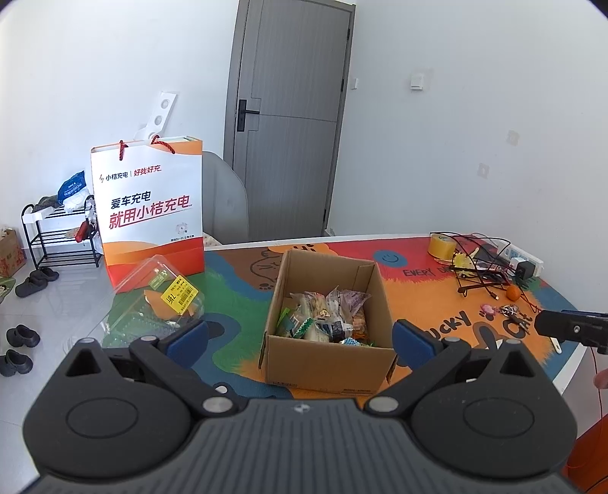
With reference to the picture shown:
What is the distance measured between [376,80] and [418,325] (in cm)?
164.8

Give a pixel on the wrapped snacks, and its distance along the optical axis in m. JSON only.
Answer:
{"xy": [326, 315], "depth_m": 0.367}

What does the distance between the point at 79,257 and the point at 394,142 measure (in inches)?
94.56

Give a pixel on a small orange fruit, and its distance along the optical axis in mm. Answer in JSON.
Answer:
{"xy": [513, 292], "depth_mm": 560}

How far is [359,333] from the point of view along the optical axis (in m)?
0.417

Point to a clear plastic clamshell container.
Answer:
(159, 304)

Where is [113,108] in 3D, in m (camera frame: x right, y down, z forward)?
(-1.255, -0.983, 1.392)

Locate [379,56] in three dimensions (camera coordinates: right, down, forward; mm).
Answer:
(503, -1268, 1433)

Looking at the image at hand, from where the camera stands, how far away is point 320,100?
1.878m

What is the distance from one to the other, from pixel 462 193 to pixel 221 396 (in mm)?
1271

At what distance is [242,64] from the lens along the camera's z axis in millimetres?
1577

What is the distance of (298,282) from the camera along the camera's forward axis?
485 mm

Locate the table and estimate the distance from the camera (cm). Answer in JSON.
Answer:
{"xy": [243, 304], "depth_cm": 48.9}

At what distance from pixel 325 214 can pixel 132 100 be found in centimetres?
175.8

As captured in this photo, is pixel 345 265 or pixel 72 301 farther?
pixel 72 301

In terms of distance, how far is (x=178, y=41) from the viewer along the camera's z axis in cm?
134.1

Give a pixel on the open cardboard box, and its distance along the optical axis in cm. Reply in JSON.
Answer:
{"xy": [326, 360], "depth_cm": 30.2}

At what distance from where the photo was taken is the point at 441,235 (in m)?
0.764

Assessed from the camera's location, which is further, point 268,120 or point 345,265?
point 268,120

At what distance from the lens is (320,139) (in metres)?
2.038

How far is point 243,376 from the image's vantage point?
35.1 centimetres

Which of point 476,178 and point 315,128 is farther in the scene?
point 315,128
